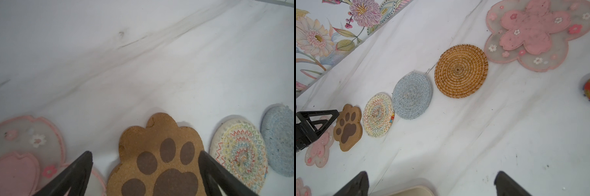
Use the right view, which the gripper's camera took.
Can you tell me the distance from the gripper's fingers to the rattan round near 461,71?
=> approximately 209 millimetres
